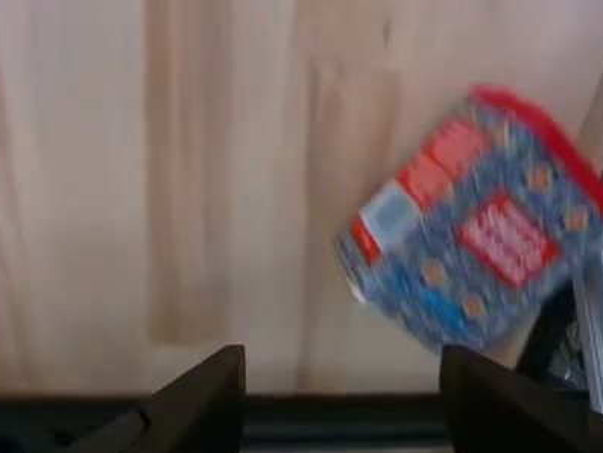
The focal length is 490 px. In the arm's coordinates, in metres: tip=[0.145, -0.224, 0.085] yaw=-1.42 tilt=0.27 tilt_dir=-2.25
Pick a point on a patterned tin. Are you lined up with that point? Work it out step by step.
Patterned tin: pixel (480, 228)
Where the gripper would land: (282, 199)
Error right in the image ≈ 0.059 m
Error up in the image ≈ 0.003 m
Image right, in the arm's axes = (cos(yaw), sin(yaw)) = (cos(-1.42), sin(-1.42)) = (0.150, -0.989)
Image up, in the arm's axes = (-sin(yaw), cos(yaw)) = (0.989, 0.150)
Move = error right × image right + error up × image up = 0.059 × (0.150, -0.989) + 0.003 × (0.989, 0.150) = (0.012, -0.058) m
Goal = tip + move = (0.145, -0.224) + (0.012, -0.058) = (0.157, -0.282) m
Distance to move = √(0.012² + (-0.058)²) = 0.059 m
Lined up (within 0.02 m)? 0.059 ≥ 0.02, so no
